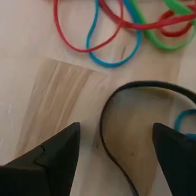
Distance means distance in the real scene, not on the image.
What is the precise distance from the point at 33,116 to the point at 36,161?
0.164 feet

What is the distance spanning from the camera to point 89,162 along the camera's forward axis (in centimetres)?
10.6

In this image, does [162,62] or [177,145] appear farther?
[162,62]

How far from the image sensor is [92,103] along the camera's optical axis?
108 millimetres

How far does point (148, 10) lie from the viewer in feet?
0.367

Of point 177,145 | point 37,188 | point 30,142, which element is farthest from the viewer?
point 30,142

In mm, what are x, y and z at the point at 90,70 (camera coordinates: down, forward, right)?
(-17, 109, -4)

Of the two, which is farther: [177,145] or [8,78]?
[8,78]

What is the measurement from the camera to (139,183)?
0.107 metres

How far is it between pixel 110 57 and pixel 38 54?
44 millimetres

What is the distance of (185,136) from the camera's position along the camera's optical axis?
83 mm

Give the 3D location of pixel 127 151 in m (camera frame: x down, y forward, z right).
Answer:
(0.033, 0.107, 0.018)

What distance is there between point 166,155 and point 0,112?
96 mm

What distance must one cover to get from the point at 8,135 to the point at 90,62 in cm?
6.6

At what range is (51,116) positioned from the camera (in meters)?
0.107

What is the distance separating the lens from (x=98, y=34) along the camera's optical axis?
11.0cm

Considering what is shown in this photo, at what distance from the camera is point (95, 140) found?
0.107 meters
